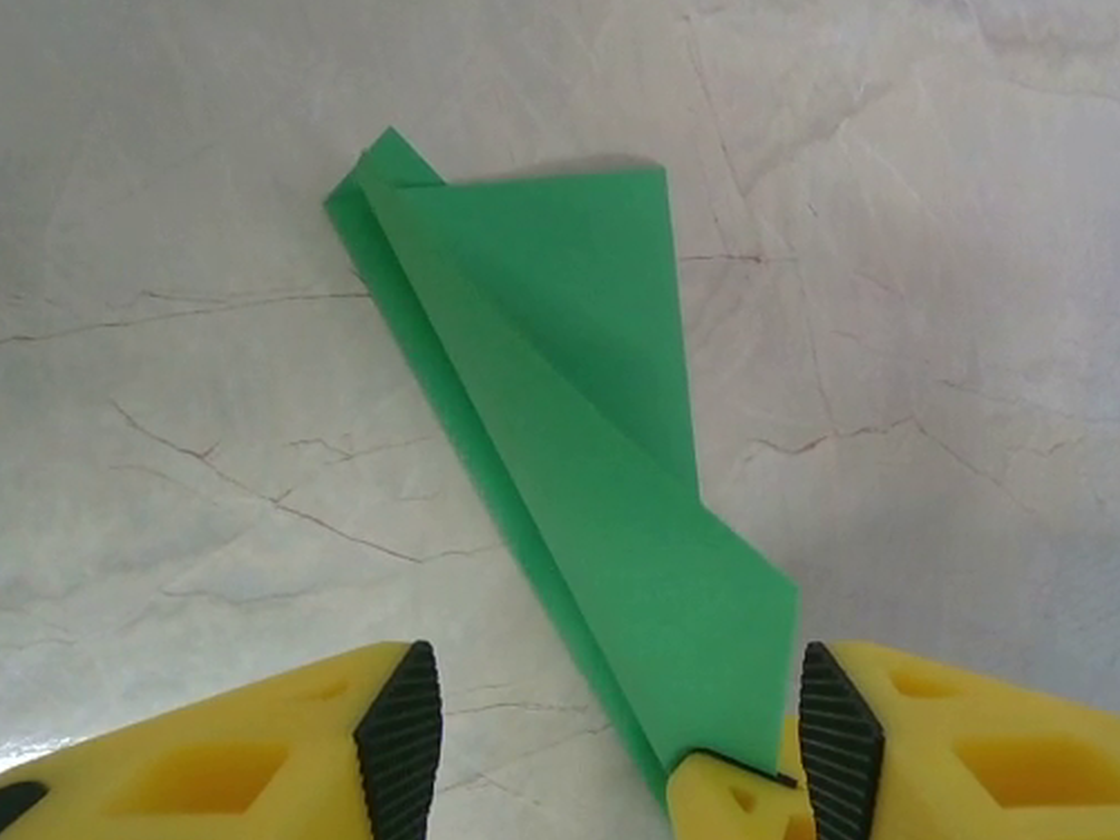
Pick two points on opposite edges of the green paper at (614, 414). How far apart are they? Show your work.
Real span ≈ 12.0 cm
Opposite edges: (489, 184), (781, 719)
Apparent span = √((781 − 489)² + (719 − 184)²) = 609 px
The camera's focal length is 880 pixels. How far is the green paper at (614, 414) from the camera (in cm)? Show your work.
Distance = focal length × real span ÷ apparent span = 880 × 12.0 ÷ 609 = 17.3 cm
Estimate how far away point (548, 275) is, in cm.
17.5
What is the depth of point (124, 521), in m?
0.134
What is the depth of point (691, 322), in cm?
20.2
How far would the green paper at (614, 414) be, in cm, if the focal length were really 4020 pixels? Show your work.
Distance = focal length × real span ÷ apparent span = 4020 × 12.0 ÷ 609 = 79.2 cm
